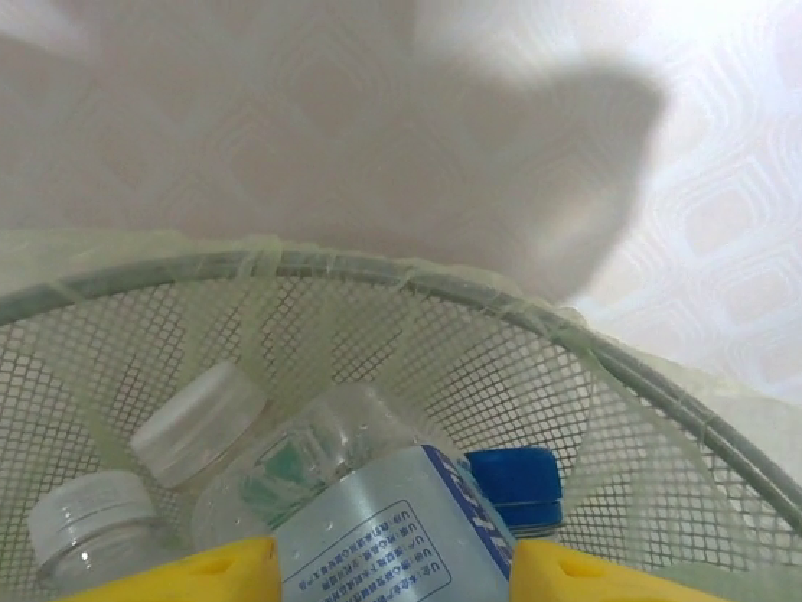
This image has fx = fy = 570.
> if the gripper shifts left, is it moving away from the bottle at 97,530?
no
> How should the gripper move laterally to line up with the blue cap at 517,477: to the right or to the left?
right
